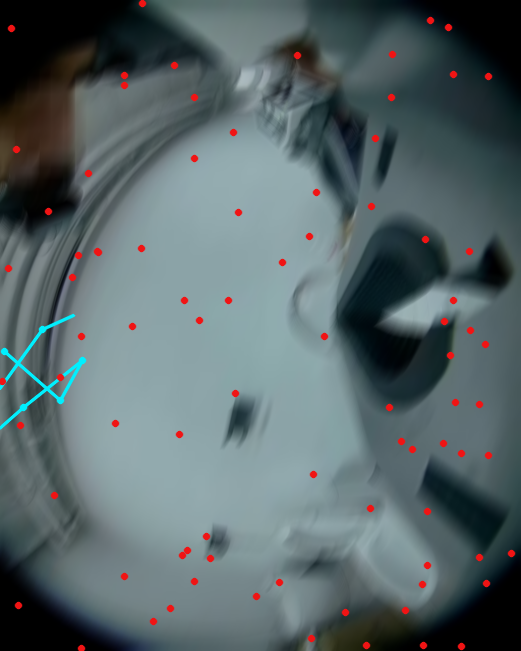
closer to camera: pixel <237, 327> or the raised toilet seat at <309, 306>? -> raised toilet seat at <309, 306>
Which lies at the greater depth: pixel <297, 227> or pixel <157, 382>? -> pixel <297, 227>
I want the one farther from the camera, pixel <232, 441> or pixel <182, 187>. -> pixel <182, 187>
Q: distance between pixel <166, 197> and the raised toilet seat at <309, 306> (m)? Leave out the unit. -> 1.301
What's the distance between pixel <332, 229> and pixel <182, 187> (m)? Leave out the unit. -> 1.179
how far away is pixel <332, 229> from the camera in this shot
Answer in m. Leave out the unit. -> 0.900
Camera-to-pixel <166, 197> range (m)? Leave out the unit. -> 0.865
